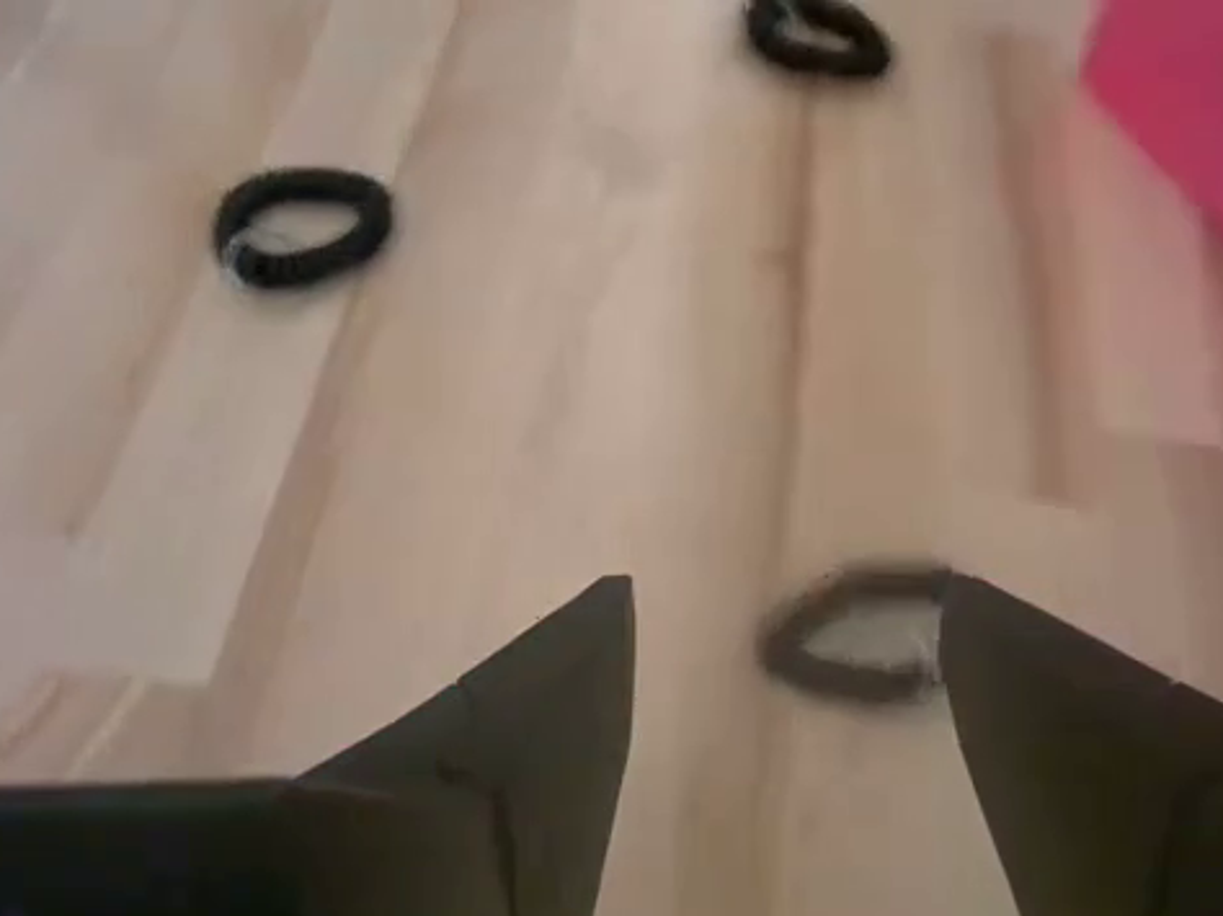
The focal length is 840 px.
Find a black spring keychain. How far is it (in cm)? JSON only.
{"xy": [855, 60], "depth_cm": 30.6}
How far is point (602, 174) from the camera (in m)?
0.282
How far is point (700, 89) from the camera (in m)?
0.303
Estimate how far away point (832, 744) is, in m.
0.208
